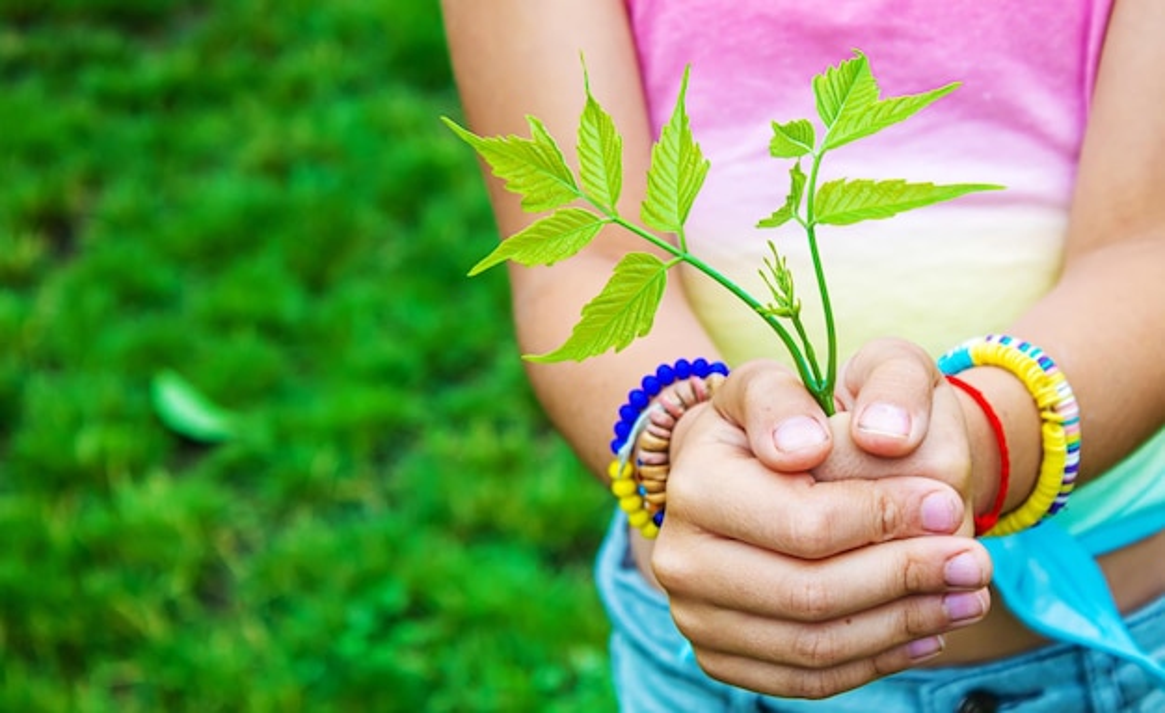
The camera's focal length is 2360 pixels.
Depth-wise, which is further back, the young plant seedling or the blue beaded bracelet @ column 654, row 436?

The blue beaded bracelet is more distant.

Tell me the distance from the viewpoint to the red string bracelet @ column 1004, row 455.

It's roughly 65.7 cm from the lens.

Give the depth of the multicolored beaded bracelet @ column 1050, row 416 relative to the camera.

The depth is 67.0 cm.

